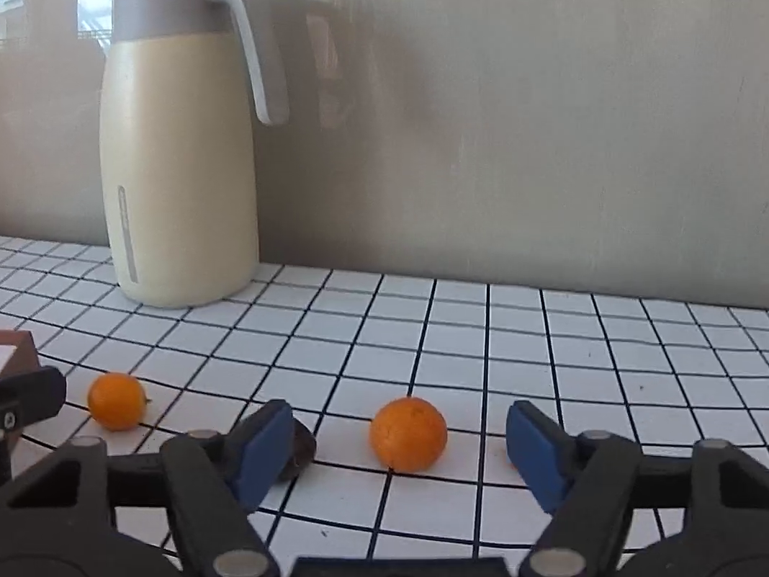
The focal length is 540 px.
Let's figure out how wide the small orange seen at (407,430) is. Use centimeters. 3.9
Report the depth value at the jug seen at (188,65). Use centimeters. 34.8
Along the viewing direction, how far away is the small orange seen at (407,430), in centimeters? 26.1
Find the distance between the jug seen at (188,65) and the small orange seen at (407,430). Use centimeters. 29.5
